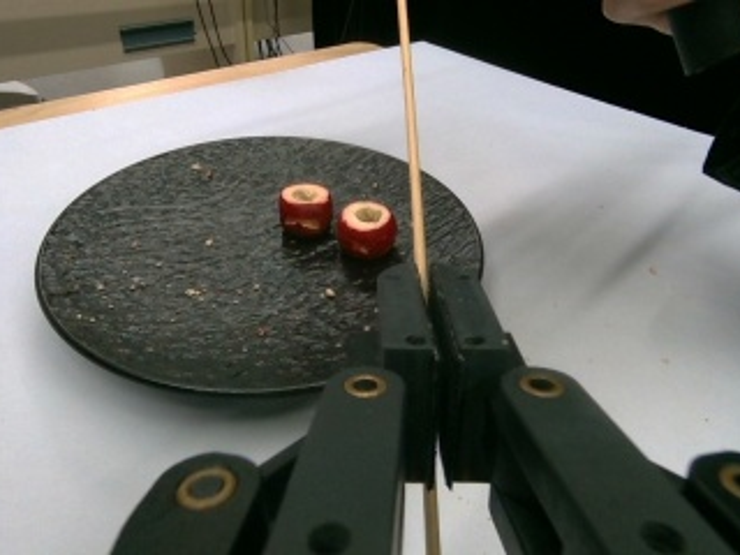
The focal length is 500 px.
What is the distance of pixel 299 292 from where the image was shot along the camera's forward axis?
23.3cm

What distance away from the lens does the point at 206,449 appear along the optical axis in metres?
0.179

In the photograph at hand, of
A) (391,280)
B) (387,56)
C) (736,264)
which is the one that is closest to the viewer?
(391,280)

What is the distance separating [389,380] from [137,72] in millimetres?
1670

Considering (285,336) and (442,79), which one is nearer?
(285,336)

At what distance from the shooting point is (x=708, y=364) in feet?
0.748

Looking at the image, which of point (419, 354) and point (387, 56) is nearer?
point (419, 354)

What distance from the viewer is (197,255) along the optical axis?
0.247m

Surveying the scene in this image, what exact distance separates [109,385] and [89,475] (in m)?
0.038

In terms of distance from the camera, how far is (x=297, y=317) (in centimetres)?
21.9

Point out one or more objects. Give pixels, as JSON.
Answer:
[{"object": "thin wooden skewer", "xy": [412, 149]}]

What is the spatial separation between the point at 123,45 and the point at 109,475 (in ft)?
4.620

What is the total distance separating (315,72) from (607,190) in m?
0.302

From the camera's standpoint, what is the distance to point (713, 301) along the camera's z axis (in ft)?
0.864

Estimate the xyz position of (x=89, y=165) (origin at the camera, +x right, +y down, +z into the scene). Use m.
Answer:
(-0.184, -0.073, 0.328)

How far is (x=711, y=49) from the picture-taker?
190 millimetres

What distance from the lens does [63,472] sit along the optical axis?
169 mm

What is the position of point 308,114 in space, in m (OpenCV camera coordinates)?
(-0.051, -0.136, 0.420)
